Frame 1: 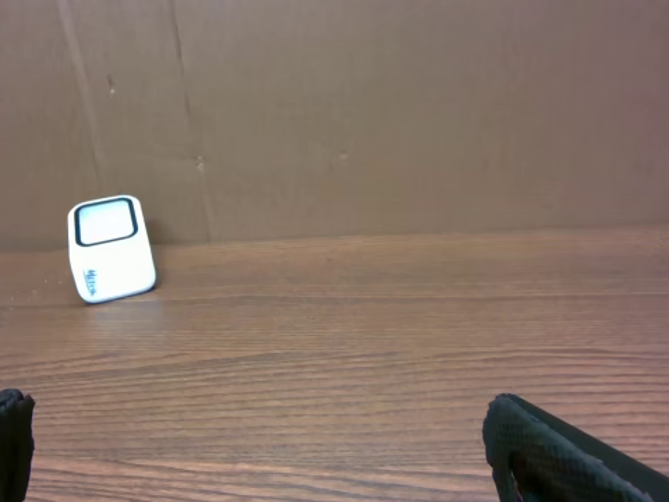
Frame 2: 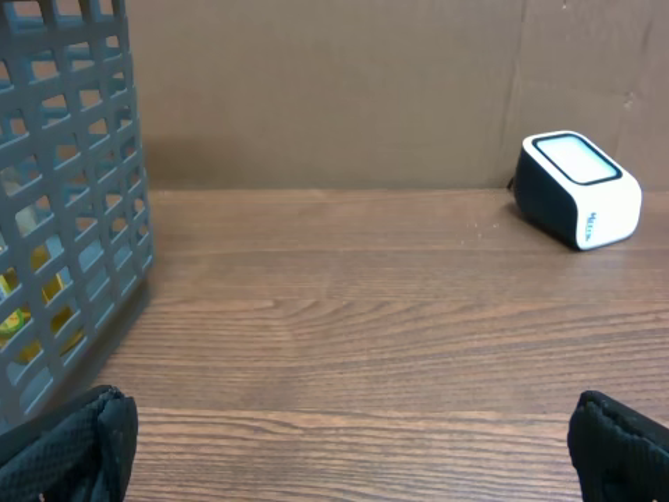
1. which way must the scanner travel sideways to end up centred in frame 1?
right
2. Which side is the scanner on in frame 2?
right
